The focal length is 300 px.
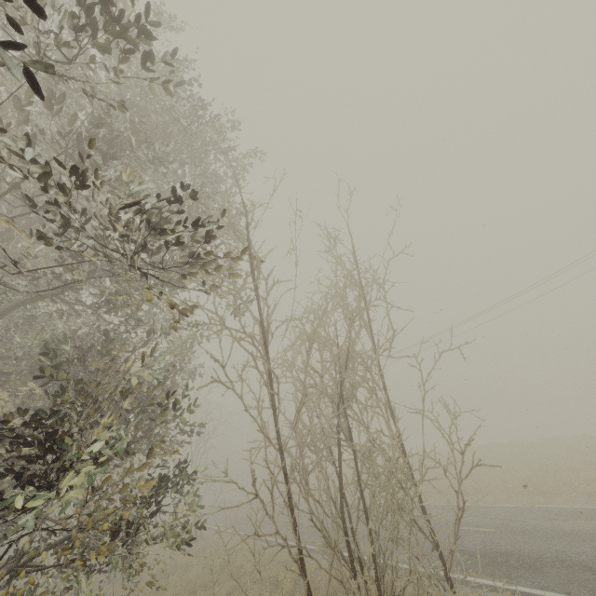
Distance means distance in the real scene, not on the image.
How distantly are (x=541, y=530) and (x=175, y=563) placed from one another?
63.0ft

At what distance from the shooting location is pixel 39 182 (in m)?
2.78

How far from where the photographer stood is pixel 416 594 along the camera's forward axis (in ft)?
19.2

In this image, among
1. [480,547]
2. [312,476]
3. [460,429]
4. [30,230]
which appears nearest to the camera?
[30,230]

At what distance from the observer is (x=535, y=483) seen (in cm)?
1689

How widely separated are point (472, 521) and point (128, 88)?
69.5 feet

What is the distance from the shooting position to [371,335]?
800 cm

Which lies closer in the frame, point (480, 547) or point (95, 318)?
point (95, 318)

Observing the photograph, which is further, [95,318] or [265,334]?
[95,318]

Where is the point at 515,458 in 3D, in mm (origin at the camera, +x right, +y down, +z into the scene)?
(17398, 12853, 23844)

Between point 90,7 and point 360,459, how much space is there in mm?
8772

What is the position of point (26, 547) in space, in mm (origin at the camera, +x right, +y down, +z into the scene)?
(-3453, 3169, 3791)

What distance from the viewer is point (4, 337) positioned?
8219 millimetres

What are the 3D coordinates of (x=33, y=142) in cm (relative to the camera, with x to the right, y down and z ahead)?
(-427, -250, 480)

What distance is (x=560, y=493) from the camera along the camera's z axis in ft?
50.7

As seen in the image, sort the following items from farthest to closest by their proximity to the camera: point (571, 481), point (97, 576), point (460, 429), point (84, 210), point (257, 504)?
1. point (460, 429)
2. point (257, 504)
3. point (97, 576)
4. point (571, 481)
5. point (84, 210)

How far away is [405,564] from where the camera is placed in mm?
11492

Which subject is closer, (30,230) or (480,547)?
(30,230)

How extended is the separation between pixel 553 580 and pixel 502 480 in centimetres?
1298

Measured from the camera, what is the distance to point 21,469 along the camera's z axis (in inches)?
159

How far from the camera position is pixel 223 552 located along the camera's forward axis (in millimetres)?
17047
